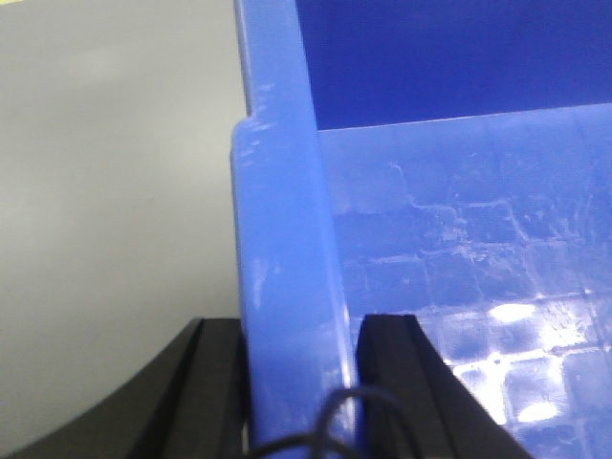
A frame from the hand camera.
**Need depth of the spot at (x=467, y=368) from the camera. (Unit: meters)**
0.263 meters.

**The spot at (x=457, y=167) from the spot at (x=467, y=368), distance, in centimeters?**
12.0 centimeters.

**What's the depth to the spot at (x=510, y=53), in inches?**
10.3 inches.

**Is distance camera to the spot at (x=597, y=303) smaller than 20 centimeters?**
No.

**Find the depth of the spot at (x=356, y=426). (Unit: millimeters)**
84 millimeters.

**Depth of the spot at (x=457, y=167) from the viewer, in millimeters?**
299 millimeters.

